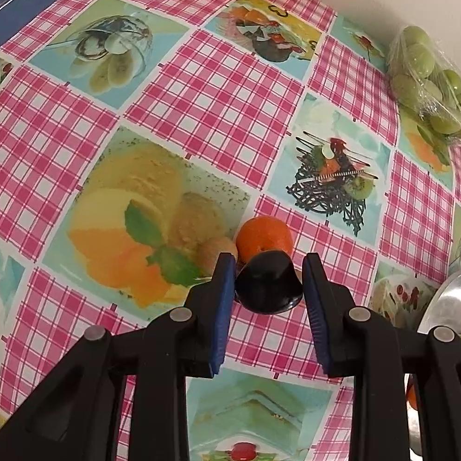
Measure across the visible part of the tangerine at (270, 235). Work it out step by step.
Real size ≈ 3.6 cm
Opposite edges: (236, 242), (290, 232)
Apparent size = √((290 - 236)² + (242 - 232)²) = 55 px
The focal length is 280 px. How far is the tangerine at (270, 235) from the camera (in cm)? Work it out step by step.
Depth = focal length · real size / apparent size = 280 · 3.6 / 55 = 18.3 cm
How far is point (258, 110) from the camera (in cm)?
24.3
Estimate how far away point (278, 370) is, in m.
0.18
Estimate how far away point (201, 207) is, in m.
0.20
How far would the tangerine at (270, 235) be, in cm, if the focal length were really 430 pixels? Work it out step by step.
Depth = focal length · real size / apparent size = 430 · 3.6 / 55 = 28.1 cm
